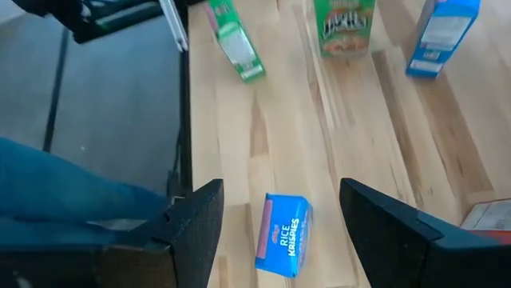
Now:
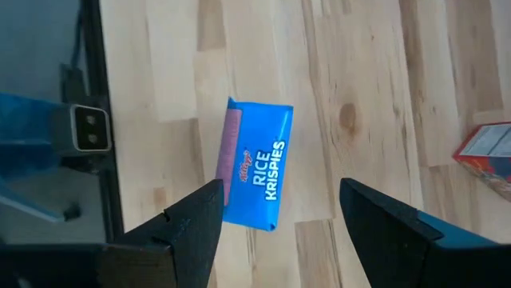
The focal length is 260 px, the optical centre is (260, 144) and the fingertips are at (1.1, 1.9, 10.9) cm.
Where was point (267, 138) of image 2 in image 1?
[288, 216]
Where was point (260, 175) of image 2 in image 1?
[284, 239]
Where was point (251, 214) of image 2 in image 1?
[280, 265]
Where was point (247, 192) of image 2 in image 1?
[276, 250]
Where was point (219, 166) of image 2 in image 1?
[260, 234]
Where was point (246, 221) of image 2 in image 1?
[276, 270]
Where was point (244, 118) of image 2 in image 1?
[274, 205]
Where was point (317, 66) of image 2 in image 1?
[334, 164]
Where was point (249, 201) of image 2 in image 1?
[278, 256]
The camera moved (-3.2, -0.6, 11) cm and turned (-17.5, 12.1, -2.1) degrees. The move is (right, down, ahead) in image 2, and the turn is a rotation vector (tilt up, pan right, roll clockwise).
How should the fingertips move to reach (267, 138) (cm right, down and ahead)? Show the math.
In image 1: (288, 216)
Lens distortion: small
Without the rotation = (288, 216) rotated by (17.5, -12.1, 2.1) degrees = (231, 135)
Parallax in x = 231 − 267 = -36 px
Pixels from centre = 231 − 260 = -29 px
Depth = (focal length × move right − pixels from centre × move ahead) ÷ parallax = (260 × (-3.2) − (-29) × 11) ÷ (-36) = (-832 − (-319)) ÷ (-36) = -513 ÷ (-36) = 14.2 cm
Right of the camera = (x − centre x) × depth ÷ focal length = (267 − 260) × 14.2 ÷ 260 = 0.4 cm
Down from the camera = (y − centre y) × depth ÷ focal length = (138 − 144) × 14.2 ÷ 260 = -0.3 cm
Offset = (right, down, depth) − fingertips = (0.4, -0.3, 14.2) − (1.1, 1.9, 10.9) = (-0.7, -2.2, 3.3) cm
Between the fingers? no
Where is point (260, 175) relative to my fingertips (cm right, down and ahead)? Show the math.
In image 1: (284, 239)
Lens distortion: small
Without the rotation = (284, 239) rotated by (17.5, -12.1, 2.1) degrees = (227, 155)
Parallax in x = 227 − 260 = -33 px
Pixels from centre = 227 − 260 = -33 px
Depth = (focal length × move right − pixels from centre × move ahead) ÷ parallax = (260 × (-3.2) − (-33) × 11) ÷ (-33) = (-832 − (-363)) ÷ (-33) = -469 ÷ (-33) = 14.2 cm
Right of the camera = (x − centre x) × depth ÷ focal length = (260 − 260) × 14.2 ÷ 260 = 0.0 cm
Down from the camera = (y − centre y) × depth ÷ focal length = (175 − 144) × 14.2 ÷ 260 = 1.7 cm
Offset = (right, down, depth) − fingertips = (0.0, 1.7, 14.2) − (1.1, 1.9, 10.9) = (-1.1, -0.2, 3.3) cm
Between the fingers? no
